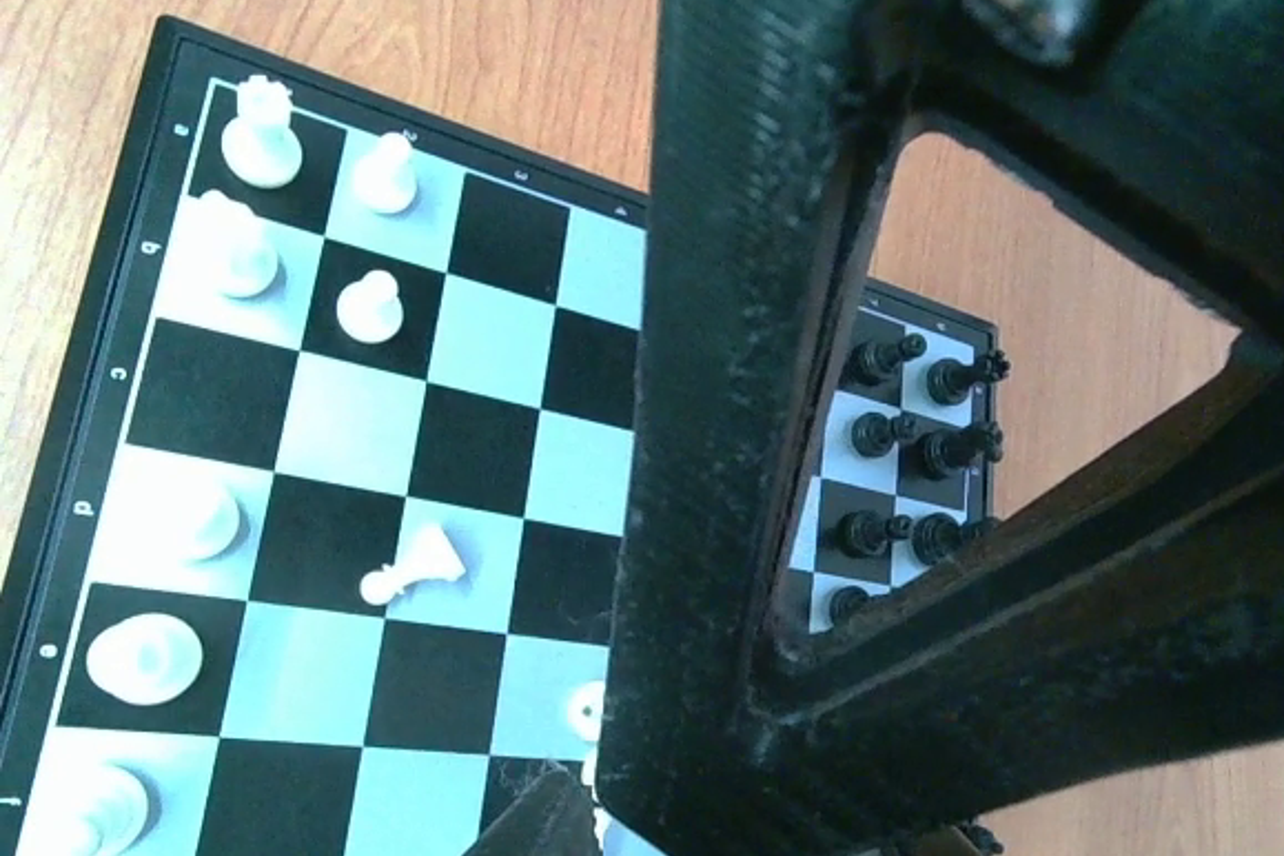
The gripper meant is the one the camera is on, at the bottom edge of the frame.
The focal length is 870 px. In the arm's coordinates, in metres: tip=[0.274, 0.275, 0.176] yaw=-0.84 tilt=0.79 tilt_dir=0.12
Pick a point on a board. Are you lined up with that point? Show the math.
Board: pixel (289, 710)
Going straight down, the gripper lands at: (720, 816)
Offset right in the image ≈ -0.036 m
Offset up in the image ≈ 0.004 m
Image right, in the arm's axes = (cos(yaw), sin(yaw)) = (cos(-0.84), sin(-0.84)) = (0.667, -0.745)
Image up, in the arm's axes = (-sin(yaw), cos(yaw)) = (0.745, 0.667)
Move = offset right × image right + offset up × image up = -0.036 × (0.667, -0.745) + 0.004 × (0.745, 0.667) = (-0.021, 0.029) m
Goal = tip + move = (0.274, 0.275) + (-0.021, 0.029) = (0.253, 0.304) m
Distance to move = √((-0.021)² + 0.029²) = 0.036 m
Lined up (within 0.02 m)? 0.036 ≥ 0.02, so no
